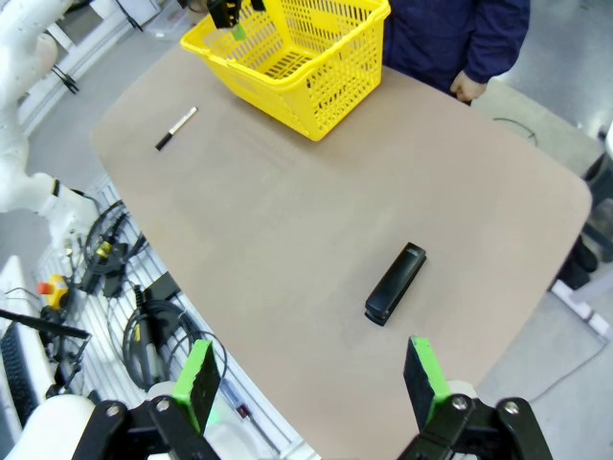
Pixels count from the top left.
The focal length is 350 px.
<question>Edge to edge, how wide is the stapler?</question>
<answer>33 millimetres</answer>
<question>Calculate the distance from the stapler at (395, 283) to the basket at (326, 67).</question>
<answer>329 millimetres</answer>
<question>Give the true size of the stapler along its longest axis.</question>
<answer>117 millimetres</answer>
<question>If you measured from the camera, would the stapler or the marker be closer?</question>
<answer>the stapler</answer>
